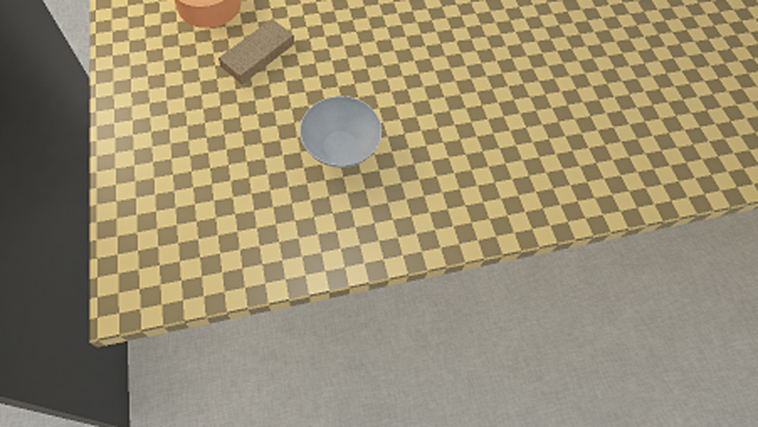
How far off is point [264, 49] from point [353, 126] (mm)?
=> 189
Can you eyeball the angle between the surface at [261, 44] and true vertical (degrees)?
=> 89
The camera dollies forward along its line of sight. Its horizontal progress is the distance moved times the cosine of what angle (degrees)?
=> 66
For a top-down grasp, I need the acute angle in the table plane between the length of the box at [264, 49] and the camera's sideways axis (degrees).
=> 48
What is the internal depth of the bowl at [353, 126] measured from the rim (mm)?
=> 43
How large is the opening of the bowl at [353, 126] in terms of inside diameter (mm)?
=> 109
